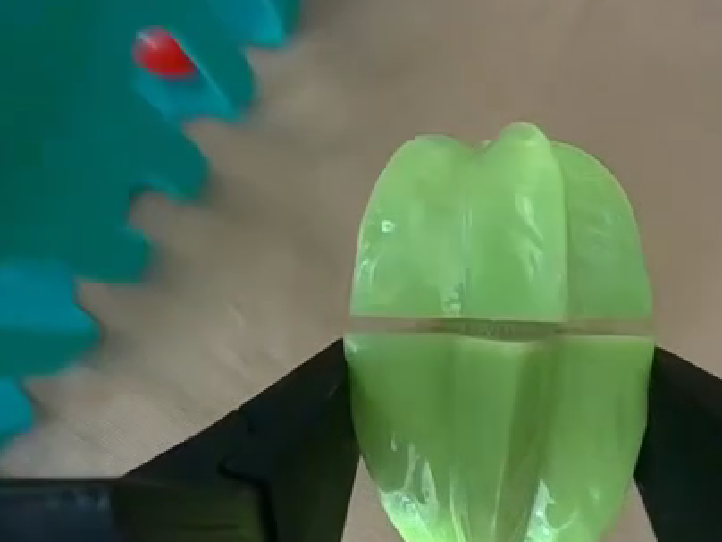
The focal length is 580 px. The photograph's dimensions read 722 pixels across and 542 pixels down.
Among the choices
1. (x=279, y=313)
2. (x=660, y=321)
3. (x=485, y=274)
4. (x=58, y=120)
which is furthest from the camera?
(x=279, y=313)

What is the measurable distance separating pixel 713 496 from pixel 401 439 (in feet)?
0.15

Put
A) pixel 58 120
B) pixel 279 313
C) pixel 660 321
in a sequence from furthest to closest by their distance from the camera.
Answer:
pixel 279 313 > pixel 660 321 > pixel 58 120

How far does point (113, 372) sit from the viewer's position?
0.17 m

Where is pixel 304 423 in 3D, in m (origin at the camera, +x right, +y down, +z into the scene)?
(-0.007, 0.019, 0.073)

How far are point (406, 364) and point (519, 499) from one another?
1.04 inches

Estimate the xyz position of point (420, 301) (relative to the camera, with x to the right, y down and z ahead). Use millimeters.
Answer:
(9, 5, 86)

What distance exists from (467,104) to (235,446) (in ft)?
0.42

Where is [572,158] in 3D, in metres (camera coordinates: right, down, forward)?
(0.034, -0.018, 0.088)

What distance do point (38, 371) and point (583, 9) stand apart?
17.5cm

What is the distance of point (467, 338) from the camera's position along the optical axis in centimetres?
8.3

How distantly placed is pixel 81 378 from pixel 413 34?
136 millimetres

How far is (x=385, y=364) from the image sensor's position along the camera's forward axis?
0.09 meters

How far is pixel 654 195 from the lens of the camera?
0.15 meters

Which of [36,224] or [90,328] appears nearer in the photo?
[36,224]

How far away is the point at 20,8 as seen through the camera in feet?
0.28

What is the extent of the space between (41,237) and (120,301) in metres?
0.06

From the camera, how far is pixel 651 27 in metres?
0.16

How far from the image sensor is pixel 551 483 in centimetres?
8.5

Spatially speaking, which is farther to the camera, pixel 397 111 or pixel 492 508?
pixel 397 111

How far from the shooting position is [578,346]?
0.271 ft

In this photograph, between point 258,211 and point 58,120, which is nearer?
point 58,120

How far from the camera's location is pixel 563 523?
0.281 ft
